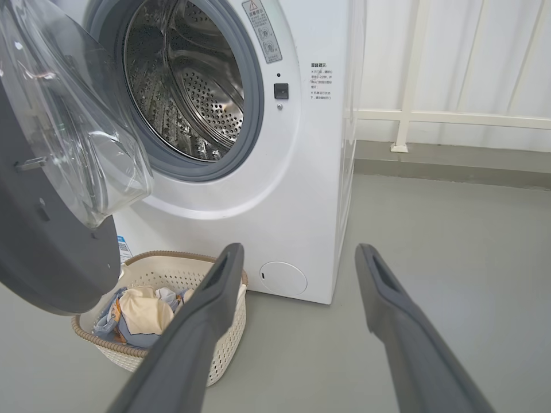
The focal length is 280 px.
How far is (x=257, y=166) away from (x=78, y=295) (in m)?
0.305

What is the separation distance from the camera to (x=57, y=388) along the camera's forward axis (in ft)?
1.653

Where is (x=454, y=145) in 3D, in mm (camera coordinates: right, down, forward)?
(783, -268, 1201)

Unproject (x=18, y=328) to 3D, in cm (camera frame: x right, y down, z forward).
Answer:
(-56.1, 26.6, 62.3)

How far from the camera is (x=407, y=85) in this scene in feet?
3.385

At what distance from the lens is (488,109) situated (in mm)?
1021

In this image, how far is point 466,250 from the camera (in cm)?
73.1

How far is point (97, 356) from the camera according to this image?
0.554m

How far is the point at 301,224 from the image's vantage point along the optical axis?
0.496m

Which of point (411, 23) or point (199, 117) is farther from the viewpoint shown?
point (411, 23)

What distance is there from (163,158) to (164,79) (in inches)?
10.86

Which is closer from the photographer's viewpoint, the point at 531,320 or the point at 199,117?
the point at 531,320

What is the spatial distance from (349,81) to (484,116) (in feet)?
3.035

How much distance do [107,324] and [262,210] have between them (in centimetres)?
33.7

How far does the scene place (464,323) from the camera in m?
0.549

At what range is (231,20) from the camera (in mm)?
375

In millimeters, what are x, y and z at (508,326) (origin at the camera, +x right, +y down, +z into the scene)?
(463, 239, 532)

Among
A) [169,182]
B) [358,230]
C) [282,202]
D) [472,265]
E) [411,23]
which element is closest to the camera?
[282,202]

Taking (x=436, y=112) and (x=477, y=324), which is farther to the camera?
(x=436, y=112)

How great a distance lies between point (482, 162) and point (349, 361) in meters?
0.969

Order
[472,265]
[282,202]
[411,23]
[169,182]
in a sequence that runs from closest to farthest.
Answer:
1. [282,202]
2. [169,182]
3. [472,265]
4. [411,23]

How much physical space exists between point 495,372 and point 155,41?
0.955m

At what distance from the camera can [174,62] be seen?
72.8cm
